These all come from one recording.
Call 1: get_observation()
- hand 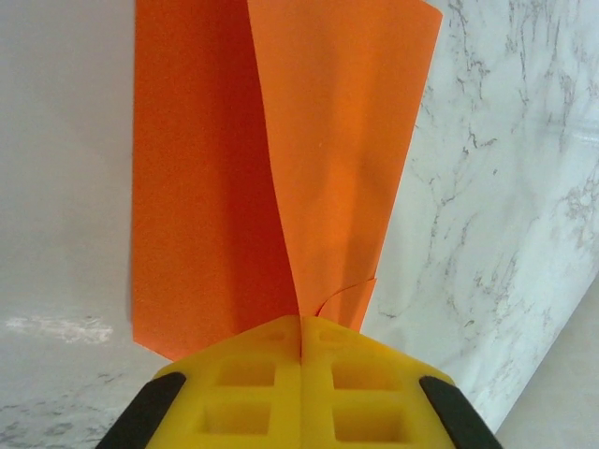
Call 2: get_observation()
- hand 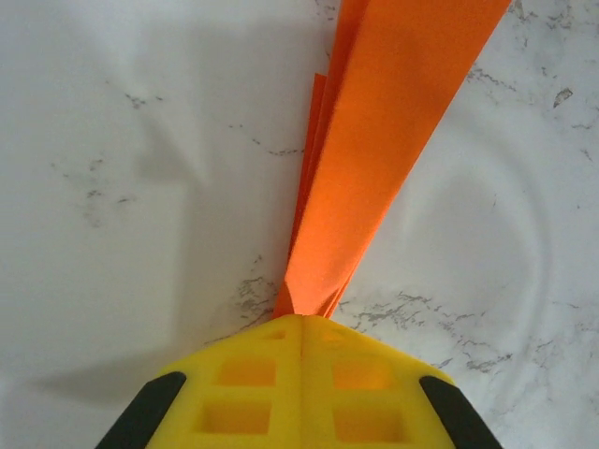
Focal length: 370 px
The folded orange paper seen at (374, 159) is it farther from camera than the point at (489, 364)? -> no
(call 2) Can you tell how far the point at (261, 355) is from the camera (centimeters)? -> Approximately 7.0 centimeters.
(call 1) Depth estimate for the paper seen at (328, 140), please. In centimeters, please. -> 11.1 centimeters.
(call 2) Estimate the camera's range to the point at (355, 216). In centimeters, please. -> Looks like 9.7 centimeters.
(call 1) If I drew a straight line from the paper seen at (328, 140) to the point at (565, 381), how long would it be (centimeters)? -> ~67.0 centimeters
